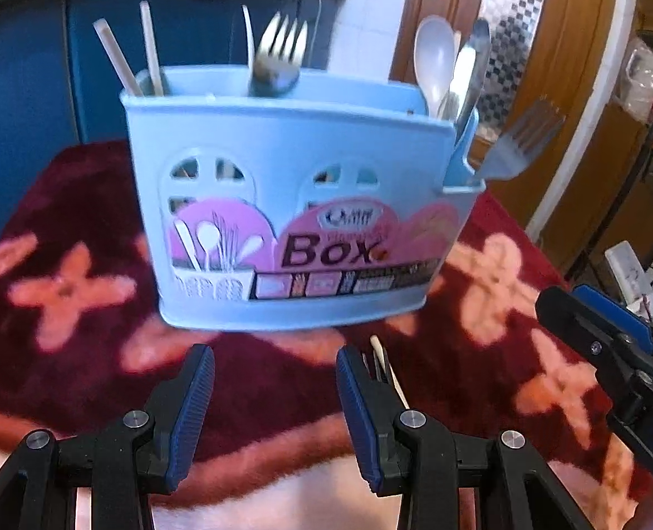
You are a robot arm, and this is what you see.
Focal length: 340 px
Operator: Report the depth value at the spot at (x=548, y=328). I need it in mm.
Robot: ~132 millimeters
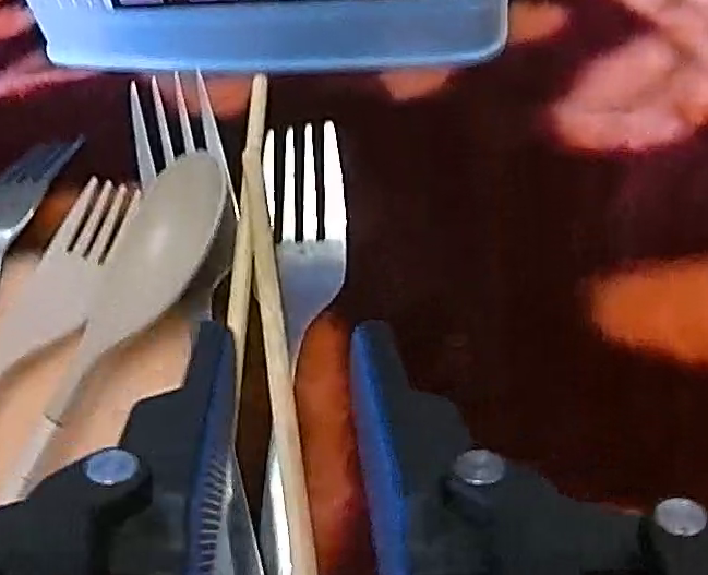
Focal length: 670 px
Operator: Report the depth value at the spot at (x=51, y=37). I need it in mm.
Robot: ~243 millimeters
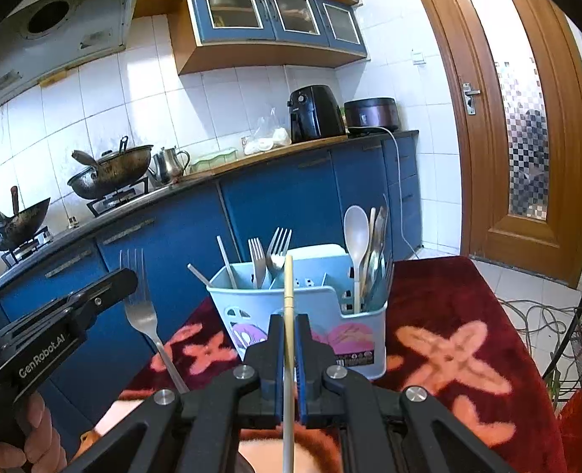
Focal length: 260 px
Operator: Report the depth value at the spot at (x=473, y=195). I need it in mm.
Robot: ~1210 millimeters
